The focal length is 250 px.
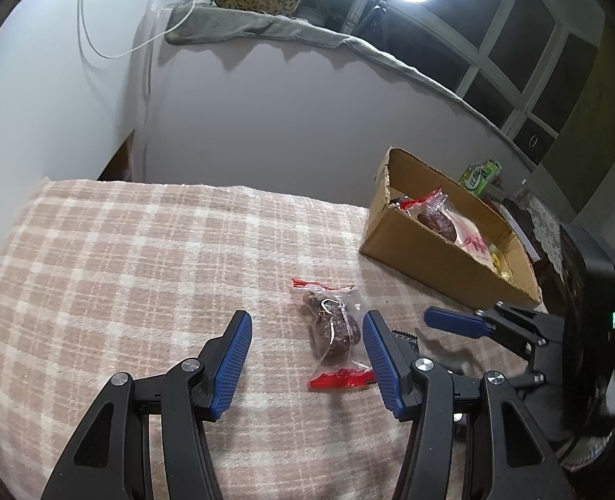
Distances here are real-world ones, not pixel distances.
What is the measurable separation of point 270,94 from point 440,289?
0.545m

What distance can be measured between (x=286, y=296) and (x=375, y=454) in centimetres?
13.5

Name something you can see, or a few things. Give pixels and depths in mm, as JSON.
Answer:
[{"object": "pink checked tablecloth", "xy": [127, 265], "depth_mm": 156}]

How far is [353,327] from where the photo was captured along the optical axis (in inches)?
6.39

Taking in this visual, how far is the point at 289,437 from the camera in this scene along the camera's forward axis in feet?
0.404

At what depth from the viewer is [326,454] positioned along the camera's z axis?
0.393ft

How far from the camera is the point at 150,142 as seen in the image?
1.745 ft

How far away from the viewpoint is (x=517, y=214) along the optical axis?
879 millimetres

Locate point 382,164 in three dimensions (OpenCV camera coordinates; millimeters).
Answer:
(86, -99, 274)

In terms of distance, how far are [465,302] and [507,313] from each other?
0.305 feet

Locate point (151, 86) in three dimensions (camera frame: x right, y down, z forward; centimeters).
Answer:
(-36.6, -38.4, 41.8)

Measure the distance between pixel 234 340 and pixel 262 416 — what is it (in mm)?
71

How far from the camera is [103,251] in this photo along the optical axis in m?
0.153

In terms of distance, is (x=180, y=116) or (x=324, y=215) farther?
(x=180, y=116)

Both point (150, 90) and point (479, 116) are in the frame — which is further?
point (479, 116)

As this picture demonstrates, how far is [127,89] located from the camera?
0.362m

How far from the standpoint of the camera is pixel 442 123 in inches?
25.10

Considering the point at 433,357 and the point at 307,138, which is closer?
the point at 433,357
